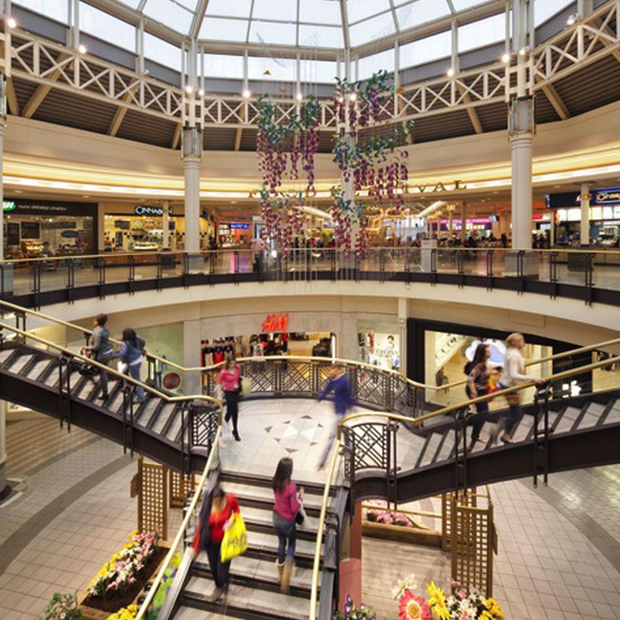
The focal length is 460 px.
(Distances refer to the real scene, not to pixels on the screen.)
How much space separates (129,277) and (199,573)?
31.4 ft

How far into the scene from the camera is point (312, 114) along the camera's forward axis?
11.9m

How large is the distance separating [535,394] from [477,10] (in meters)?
15.2

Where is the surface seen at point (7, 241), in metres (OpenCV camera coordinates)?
(-13.38, -3.06, 20.00)

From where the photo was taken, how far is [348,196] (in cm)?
1878

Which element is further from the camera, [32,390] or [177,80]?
[177,80]

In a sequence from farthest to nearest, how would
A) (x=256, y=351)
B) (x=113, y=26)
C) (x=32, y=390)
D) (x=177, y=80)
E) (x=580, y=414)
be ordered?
(x=256, y=351) → (x=177, y=80) → (x=113, y=26) → (x=32, y=390) → (x=580, y=414)

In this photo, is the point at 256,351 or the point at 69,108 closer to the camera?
the point at 69,108

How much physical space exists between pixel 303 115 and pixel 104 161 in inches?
388

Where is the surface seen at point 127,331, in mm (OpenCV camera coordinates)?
(-3214, 359, 8055)

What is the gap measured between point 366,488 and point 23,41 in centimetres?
1504

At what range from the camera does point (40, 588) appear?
8.73 meters

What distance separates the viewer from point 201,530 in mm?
6142

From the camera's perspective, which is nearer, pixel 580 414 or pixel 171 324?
pixel 580 414

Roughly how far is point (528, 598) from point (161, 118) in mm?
19046

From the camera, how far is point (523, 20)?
14432 millimetres

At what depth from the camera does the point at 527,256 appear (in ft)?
43.1

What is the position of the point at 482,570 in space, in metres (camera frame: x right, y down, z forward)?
(3.13, 4.71, 8.62)

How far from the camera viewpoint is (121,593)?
8015 millimetres

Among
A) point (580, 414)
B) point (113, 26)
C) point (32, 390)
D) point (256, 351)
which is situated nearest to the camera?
point (580, 414)

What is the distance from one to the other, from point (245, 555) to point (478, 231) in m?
28.0

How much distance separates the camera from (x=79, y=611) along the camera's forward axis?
700cm

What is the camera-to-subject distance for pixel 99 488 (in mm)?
12177
